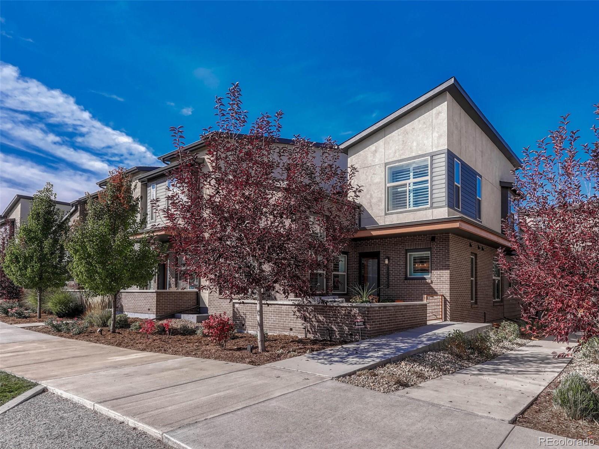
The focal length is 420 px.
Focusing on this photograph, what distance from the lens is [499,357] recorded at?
10.1 m

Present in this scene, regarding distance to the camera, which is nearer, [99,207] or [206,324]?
[206,324]

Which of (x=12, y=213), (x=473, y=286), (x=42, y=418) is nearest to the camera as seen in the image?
(x=42, y=418)

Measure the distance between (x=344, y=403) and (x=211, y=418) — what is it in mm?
1829

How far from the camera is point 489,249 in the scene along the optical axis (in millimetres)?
18812

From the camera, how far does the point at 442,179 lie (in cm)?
1494

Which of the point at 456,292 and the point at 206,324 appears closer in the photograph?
the point at 206,324

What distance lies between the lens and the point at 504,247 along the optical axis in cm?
1898

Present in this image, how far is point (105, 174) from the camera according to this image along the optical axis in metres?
23.0

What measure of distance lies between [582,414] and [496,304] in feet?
48.4

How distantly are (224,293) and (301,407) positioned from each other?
13.9 ft

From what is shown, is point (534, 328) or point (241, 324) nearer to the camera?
point (534, 328)

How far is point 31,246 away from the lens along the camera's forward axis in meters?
18.7

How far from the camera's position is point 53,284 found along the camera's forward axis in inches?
747

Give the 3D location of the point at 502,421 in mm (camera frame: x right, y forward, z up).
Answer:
(2513, 5199, -2443)

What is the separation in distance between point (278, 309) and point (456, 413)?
24.0 feet

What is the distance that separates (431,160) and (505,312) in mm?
9690

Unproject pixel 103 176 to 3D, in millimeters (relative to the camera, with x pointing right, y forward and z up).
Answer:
(-11476, 24562, 2812)

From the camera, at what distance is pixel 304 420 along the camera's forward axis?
516 centimetres

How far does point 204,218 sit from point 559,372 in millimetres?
7844

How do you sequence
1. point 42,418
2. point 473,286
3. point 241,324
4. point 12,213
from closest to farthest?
point 42,418
point 241,324
point 473,286
point 12,213

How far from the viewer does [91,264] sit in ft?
42.7

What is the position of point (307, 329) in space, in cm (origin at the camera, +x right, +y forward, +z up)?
(23, 1158, -289)
